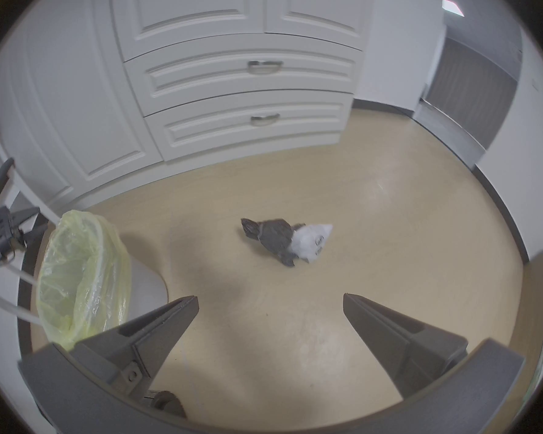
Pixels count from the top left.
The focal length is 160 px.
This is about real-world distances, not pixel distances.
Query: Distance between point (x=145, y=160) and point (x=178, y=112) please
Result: Approx. 22.3cm
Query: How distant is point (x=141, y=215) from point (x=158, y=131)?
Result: Approx. 29.7cm
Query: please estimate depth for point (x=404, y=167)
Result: Approx. 67.7cm
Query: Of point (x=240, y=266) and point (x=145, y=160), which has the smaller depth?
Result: Point (x=240, y=266)
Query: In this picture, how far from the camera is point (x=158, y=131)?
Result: Approx. 40.7cm
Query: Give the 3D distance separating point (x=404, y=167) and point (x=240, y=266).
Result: Approx. 92.7cm
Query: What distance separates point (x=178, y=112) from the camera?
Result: Approx. 39.2cm
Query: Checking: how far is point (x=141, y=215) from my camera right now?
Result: Approx. 46.2cm
